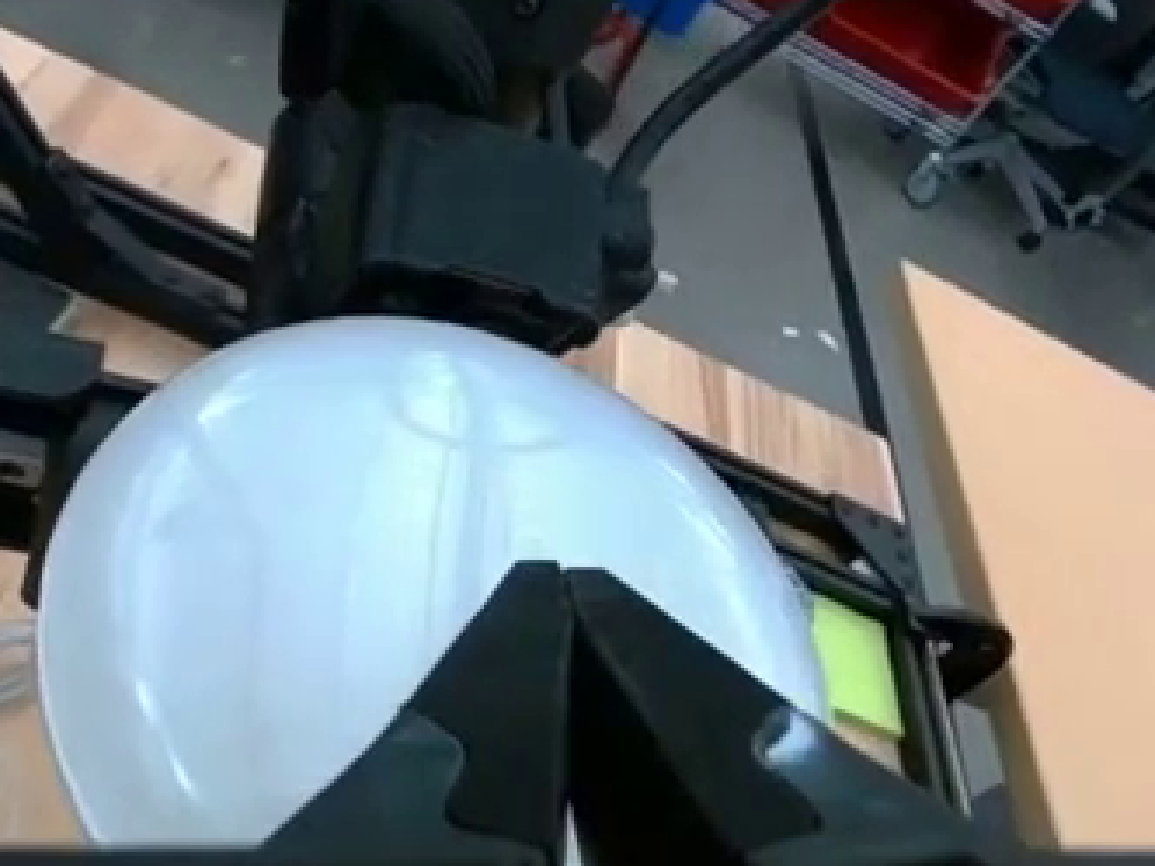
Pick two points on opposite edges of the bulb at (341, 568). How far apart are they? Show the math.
Real span: about 8.4 cm
Opposite edges: (41, 636), (723, 483)
Span in pixels = sqrt((723 - 41)^2 + (636 - 483)^2) = 699 px
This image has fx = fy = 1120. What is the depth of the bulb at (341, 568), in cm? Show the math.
Depth = focal length * real span / span in pixels = 1120 * 8.4 / 699 = 13.5 cm
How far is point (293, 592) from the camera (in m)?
0.12
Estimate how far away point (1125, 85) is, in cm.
322.3
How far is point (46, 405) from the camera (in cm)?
20.6
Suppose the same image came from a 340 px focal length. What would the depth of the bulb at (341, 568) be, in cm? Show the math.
Depth = focal length * real span / span in pixels = 340 * 8.4 / 699 = 4.1 cm
